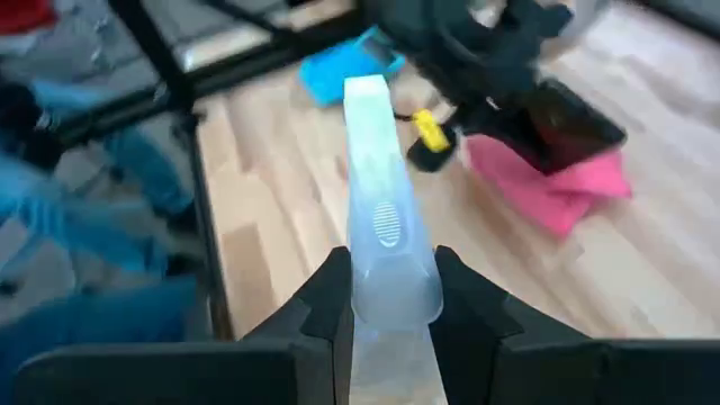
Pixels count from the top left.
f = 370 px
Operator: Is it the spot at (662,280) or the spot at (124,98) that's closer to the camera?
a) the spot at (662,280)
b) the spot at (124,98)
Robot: a
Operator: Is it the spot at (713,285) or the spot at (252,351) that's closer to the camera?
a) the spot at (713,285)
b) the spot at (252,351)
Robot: b
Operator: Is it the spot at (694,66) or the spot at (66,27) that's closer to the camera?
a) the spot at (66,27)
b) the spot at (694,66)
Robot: b
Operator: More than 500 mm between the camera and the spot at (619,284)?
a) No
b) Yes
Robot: a
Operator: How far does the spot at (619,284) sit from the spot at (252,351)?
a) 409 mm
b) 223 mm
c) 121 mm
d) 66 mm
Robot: a
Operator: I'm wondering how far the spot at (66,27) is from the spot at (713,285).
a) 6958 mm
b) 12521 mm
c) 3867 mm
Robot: c
